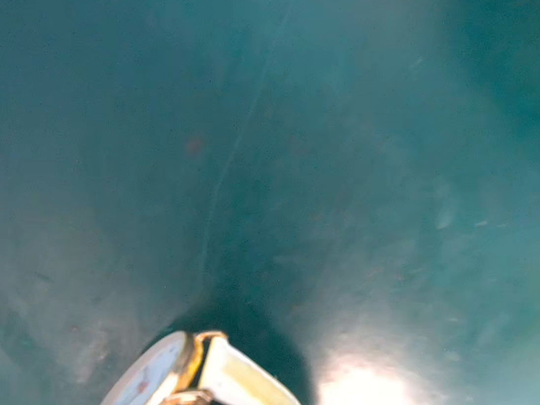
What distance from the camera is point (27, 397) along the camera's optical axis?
9.5 cm

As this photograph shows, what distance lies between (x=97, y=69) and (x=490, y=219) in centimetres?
11.9

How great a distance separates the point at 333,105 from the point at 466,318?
0.079 m

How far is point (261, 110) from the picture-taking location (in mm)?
95

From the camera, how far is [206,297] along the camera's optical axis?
9.6 centimetres

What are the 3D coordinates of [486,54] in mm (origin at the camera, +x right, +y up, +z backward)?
(65, 41, -97)

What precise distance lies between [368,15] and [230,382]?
0.099 m

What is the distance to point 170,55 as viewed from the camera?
0.093 m

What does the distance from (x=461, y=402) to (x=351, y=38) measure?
118 millimetres

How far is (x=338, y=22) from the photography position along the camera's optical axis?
0.095 metres

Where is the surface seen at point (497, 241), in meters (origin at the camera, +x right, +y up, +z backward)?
(0.077, -0.012, -0.100)

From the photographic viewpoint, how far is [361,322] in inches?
3.91

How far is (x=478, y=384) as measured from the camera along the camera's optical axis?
0.103 metres

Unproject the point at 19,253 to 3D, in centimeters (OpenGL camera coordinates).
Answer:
(-6.3, -1.3, -9.4)

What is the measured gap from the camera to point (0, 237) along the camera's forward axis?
0.306ft

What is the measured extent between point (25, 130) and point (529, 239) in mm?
149

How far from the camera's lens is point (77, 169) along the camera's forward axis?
9.3 cm

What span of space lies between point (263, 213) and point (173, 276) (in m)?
0.030
